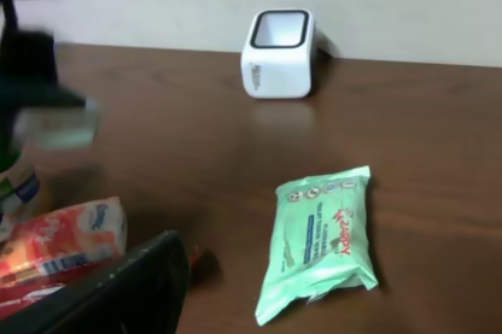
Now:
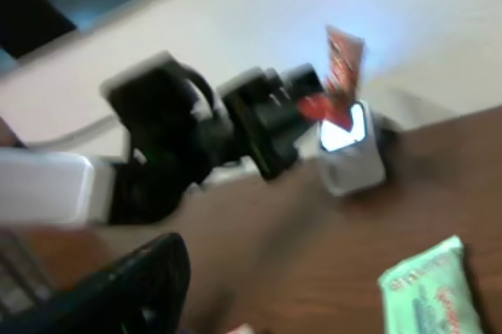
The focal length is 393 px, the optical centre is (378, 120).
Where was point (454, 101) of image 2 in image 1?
[398, 44]
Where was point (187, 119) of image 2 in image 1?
moved
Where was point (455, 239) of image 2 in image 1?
[366, 169]
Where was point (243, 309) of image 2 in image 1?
[114, 181]
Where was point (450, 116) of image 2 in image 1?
[390, 57]
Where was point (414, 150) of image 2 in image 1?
[345, 77]
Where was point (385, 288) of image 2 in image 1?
[282, 198]
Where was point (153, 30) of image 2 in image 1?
out of view
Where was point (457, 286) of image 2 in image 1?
[357, 212]
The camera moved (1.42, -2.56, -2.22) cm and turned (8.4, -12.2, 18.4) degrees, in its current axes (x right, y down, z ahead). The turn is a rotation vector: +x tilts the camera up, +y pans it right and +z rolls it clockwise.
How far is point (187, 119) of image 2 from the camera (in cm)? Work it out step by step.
Match in image 1: it moved, so can't triangulate
Depth ≈ 38.4 cm
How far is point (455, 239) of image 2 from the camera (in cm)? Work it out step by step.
Match in image 1: (366, 169)
Lens distortion: small
Without the rotation = (366, 169) rotated by (-8.4, 12.2, -18.4) degrees = (477, 217)
Parallax in x = 477 - 455 = 22 px
Pixels from centre = 477 - 378 = 99 px
Depth = (focal length * move right - pixels from centre * move ahead) / parallax = (393 * 1.42 - 99 * (-2.22)) / 22 = (558.06 - (-219.78)) / 22 = 777.84 / 22 = 35.4 cm
